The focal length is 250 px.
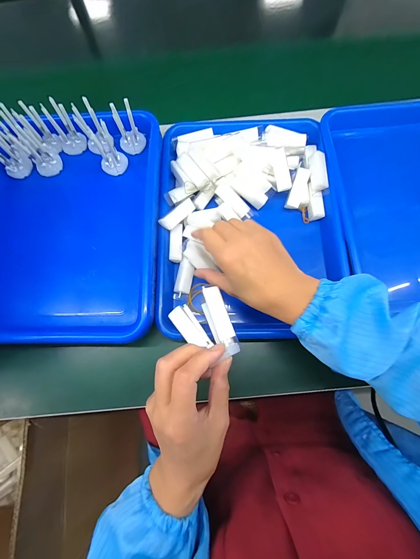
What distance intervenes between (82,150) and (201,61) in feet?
7.713

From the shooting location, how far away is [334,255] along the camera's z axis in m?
0.337

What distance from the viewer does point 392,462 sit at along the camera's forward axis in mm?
216

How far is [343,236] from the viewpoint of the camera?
0.334 m

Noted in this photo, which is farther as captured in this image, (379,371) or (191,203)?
(191,203)

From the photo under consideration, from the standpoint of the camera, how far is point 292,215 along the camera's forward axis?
1.222 ft

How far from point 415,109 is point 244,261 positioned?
0.395 m

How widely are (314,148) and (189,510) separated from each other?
1.543 ft

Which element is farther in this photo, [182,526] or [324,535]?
[182,526]

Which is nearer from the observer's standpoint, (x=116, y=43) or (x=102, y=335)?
(x=102, y=335)

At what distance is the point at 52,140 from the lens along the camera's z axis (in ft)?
1.213

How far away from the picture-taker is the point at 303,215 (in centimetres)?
36.8

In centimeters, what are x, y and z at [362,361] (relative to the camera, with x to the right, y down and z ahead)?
(13.6, 7.4, 22.3)

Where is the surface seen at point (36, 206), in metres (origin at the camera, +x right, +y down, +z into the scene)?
(-0.265, -0.112, 0.380)

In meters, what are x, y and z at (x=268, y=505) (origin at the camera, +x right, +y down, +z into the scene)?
(0.050, 0.194, 0.210)

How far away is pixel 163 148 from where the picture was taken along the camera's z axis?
0.380 metres

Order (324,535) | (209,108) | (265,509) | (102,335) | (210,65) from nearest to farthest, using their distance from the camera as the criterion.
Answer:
(324,535), (265,509), (102,335), (210,65), (209,108)

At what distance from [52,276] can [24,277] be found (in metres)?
0.036

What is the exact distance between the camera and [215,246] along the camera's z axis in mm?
267

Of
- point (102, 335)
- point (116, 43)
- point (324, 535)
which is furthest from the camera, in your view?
point (116, 43)

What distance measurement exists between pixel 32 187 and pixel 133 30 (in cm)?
219.6

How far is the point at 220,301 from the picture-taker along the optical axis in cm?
26.2

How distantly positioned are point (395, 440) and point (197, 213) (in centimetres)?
35.6
